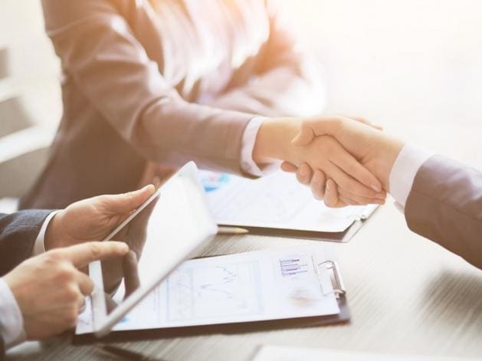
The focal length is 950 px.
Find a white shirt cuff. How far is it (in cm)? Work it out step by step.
Pixel: (406, 172)
Opposite edges: (397, 205), (417, 146)
Span in the image = √((417 - 397)² + (205 - 146)²) = 62 px
Real span ≈ 7.8 cm
Depth = focal length · real span / span in the image = 950 · 7.8 / 62 = 119.5 cm
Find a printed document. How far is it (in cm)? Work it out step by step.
Pixel: (234, 292)
Opposite edges: (80, 317), (329, 276)
Span in the image = √((329 - 80)² + (317 - 276)²) = 252 px
Real span ≈ 28.5 cm
Depth = focal length · real span / span in the image = 950 · 28.5 / 252 = 107.4 cm
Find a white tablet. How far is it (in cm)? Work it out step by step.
Pixel: (152, 247)
Opposite edges: (93, 329), (199, 181)
Span in the image = √((199 - 93)² + (329 - 181)²) = 182 px
Real span ≈ 19.9 cm
Depth = focal length · real span / span in the image = 950 · 19.9 / 182 = 103.9 cm
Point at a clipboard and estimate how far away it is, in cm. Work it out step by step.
Pixel: (237, 327)
Opposite edges: (72, 343), (345, 302)
Span in the image = √((345 - 72)² + (343 - 302)²) = 276 px
Real span ≈ 29.9 cm
Depth = focal length · real span / span in the image = 950 · 29.9 / 276 = 102.9 cm
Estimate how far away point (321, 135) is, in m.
1.319
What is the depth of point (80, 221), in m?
1.152
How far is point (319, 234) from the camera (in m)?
1.203
